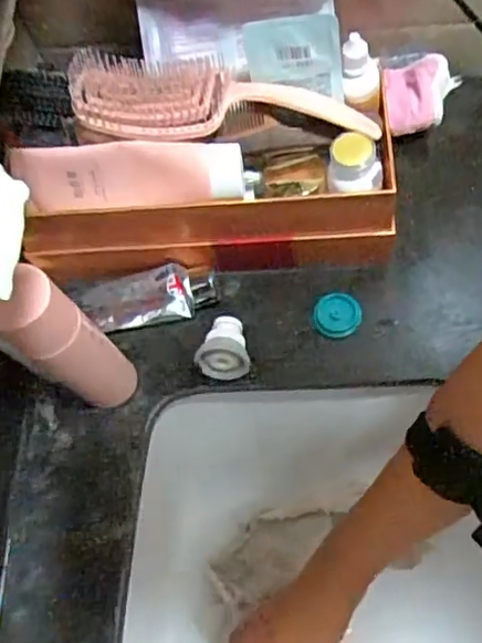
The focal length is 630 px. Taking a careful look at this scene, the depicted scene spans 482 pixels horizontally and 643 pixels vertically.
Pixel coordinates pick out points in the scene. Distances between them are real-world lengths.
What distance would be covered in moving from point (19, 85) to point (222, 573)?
46.1 centimetres

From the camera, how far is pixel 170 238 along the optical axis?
538mm

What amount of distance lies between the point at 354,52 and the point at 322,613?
1.320 ft

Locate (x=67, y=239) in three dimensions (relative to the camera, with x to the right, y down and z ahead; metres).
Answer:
(-0.141, -0.067, 0.546)

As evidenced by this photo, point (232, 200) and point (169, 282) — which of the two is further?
point (169, 282)

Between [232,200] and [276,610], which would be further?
[232,200]

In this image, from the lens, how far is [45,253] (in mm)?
566

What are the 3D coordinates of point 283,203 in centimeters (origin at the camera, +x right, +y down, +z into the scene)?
(3.5, -9.3, 49.8)

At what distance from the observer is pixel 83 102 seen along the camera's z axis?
483mm

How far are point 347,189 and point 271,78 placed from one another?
0.335ft

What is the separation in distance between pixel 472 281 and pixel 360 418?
175 mm

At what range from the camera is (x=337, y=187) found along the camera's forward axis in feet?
1.622

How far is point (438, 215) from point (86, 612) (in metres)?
0.468

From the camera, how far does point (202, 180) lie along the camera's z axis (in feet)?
1.645

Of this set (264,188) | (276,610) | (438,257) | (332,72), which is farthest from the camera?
(438,257)

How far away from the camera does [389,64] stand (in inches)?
24.47

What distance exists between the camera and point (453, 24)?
602 mm

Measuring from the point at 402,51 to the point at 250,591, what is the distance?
54.2 cm

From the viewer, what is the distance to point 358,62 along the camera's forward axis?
0.475 metres

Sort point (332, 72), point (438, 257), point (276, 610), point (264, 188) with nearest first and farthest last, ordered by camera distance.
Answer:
point (276, 610) < point (332, 72) < point (264, 188) < point (438, 257)

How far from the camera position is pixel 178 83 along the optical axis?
0.490 metres

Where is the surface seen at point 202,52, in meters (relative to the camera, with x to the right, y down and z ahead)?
(-0.028, -0.210, 0.507)

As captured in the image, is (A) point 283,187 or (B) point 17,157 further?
(A) point 283,187
